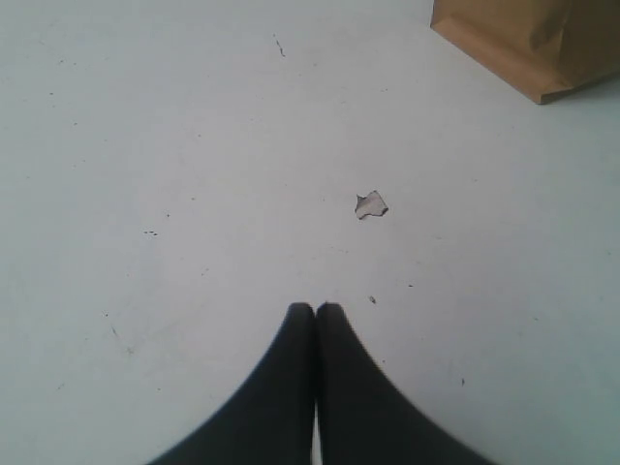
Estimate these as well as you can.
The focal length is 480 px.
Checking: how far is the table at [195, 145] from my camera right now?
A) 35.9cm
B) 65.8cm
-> A
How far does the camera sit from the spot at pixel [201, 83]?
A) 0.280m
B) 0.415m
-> B
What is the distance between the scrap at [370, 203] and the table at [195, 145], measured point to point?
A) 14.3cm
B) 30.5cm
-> A
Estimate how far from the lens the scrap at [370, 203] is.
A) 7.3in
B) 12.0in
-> B
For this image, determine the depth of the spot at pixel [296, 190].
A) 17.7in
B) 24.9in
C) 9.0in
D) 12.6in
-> D
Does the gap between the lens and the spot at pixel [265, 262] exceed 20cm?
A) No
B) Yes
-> B
